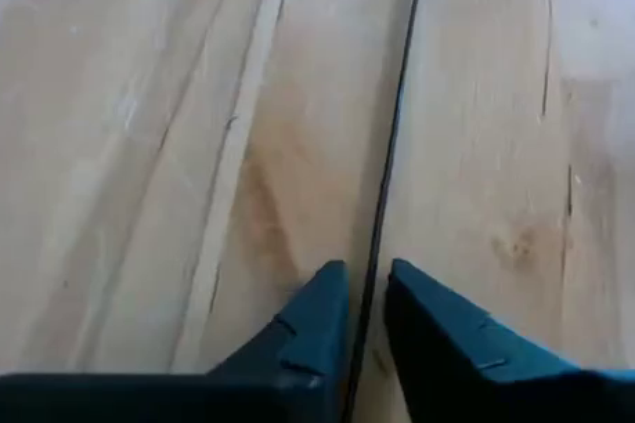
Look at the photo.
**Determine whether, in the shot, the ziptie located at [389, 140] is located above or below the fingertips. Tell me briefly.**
The ziptie located at [389, 140] appears above the fingertips in the shot.

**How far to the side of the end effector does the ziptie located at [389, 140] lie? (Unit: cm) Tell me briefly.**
Best guess: 0.4 centimeters to the right.

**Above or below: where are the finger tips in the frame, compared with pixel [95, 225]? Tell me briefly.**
The finger tips appear below pixel [95, 225] in the frame.

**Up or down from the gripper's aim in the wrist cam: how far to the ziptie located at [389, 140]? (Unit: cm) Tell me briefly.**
3.1 centimeters up.

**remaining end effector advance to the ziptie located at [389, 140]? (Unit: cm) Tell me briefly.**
2.1 centimeters from the fingertips.

